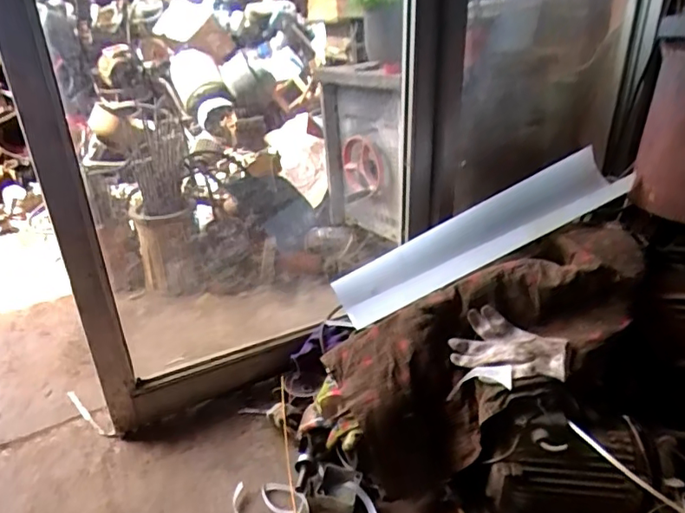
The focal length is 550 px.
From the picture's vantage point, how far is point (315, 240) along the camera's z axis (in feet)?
5.927

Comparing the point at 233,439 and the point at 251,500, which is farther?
the point at 233,439

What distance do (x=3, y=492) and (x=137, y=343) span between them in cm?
53.8

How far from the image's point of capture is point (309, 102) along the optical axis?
8.250 ft

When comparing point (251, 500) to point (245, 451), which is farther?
point (245, 451)

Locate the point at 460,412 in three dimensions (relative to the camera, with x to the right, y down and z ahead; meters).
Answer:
(0.204, 0.270, 0.939)

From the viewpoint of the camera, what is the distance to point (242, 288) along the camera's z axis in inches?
61.53

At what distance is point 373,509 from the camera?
965 millimetres

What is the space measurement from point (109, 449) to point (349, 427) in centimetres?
51.7

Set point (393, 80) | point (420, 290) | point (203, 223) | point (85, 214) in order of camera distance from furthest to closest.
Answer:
point (203, 223), point (393, 80), point (420, 290), point (85, 214)

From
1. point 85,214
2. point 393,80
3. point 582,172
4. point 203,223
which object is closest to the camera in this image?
point 85,214

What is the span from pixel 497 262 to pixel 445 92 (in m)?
0.365

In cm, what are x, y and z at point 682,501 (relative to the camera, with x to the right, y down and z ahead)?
(53.9, 38.8, 86.3)

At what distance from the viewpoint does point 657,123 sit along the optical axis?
104.1 cm

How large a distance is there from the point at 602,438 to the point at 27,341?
143.5 centimetres

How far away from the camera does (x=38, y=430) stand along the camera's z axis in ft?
3.785

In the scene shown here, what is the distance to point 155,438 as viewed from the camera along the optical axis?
1.129 metres

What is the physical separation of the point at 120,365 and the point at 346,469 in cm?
48.1

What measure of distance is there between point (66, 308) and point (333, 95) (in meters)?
0.970

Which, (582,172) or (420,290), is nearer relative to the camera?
(420,290)

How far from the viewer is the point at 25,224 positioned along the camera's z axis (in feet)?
7.207

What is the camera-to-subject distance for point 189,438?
113.3cm

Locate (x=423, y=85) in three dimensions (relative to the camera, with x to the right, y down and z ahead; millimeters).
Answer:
(163, -345, 1098)
